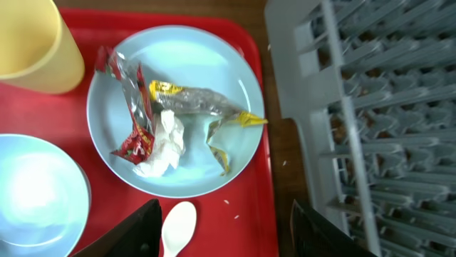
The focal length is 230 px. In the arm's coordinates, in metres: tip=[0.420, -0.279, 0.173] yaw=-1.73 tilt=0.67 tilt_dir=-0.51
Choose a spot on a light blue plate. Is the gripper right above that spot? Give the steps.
Light blue plate: pixel (235, 78)
Going straight down, the gripper lands at: (189, 184)
Offset right in the image ≈ 0.051 m
Offset up in the image ≈ 0.123 m
Image right, in the arm's axes = (cos(yaw), sin(yaw)) = (cos(-1.73), sin(-1.73)) = (-0.159, -0.987)
Image up, in the arm's axes = (-sin(yaw), cos(yaw)) = (0.987, -0.159)
Move = offset right × image right + offset up × image up = 0.051 × (-0.159, -0.987) + 0.123 × (0.987, -0.159) = (0.113, -0.070) m
Goal = tip + move = (0.420, -0.279) + (0.113, -0.070) = (0.533, -0.349) m
Length of the move = √(0.113² + (-0.070)²) = 0.133 m
Lined up (within 0.02 m)? 0.133 ≥ 0.02, so no
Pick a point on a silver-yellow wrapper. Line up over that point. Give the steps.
Silver-yellow wrapper: pixel (203, 103)
Going straight down, the gripper lands at: (189, 184)
Offset right in the image ≈ 0.008 m
Offset up in the image ≈ 0.077 m
Image right, in the arm's axes = (cos(yaw), sin(yaw)) = (cos(-1.73), sin(-1.73)) = (-0.159, -0.987)
Image up, in the arm's axes = (-sin(yaw), cos(yaw)) = (0.987, -0.159)
Move = offset right × image right + offset up × image up = 0.008 × (-0.159, -0.987) + 0.077 × (0.987, -0.159) = (0.075, -0.020) m
Goal = tip + move = (0.420, -0.279) + (0.075, -0.020) = (0.495, -0.299) m
Length of the move = √(0.075² + (-0.020)²) = 0.078 m
Lined up already (within 0.02 m)? 0.078 ≥ 0.02, so no
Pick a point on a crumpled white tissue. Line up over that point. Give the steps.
Crumpled white tissue: pixel (165, 143)
Going straight down, the gripper lands at: (189, 184)
Offset right in the image ≈ -0.026 m
Offset up in the image ≈ 0.039 m
Image right, in the arm's axes = (cos(yaw), sin(yaw)) = (cos(-1.73), sin(-1.73)) = (-0.159, -0.987)
Image up, in the arm's axes = (-sin(yaw), cos(yaw)) = (0.987, -0.159)
Move = offset right × image right + offset up × image up = -0.026 × (-0.159, -0.987) + 0.039 × (0.987, -0.159) = (0.043, 0.019) m
Goal = tip + move = (0.420, -0.279) + (0.043, 0.019) = (0.463, -0.260) m
Length of the move = √(0.043² + 0.019²) = 0.047 m
Lined up already (within 0.02 m)? 0.047 ≥ 0.02, so no
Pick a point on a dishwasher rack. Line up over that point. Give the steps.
Dishwasher rack: pixel (370, 128)
Going straight down, the gripper lands at: (189, 184)
Offset right in the image ≈ 0.246 m
Offset up in the image ≈ 0.071 m
Image right, in the arm's axes = (cos(yaw), sin(yaw)) = (cos(-1.73), sin(-1.73)) = (-0.159, -0.987)
Image up, in the arm's axes = (-sin(yaw), cos(yaw)) = (0.987, -0.159)
Move = offset right × image right + offset up × image up = 0.246 × (-0.159, -0.987) + 0.071 × (0.987, -0.159) = (0.031, -0.254) m
Goal = tip + move = (0.420, -0.279) + (0.031, -0.254) = (0.451, -0.533) m
Length of the move = √(0.031² + (-0.254)²) = 0.256 m
Lined up already (within 0.02 m)? 0.256 ≥ 0.02, so no
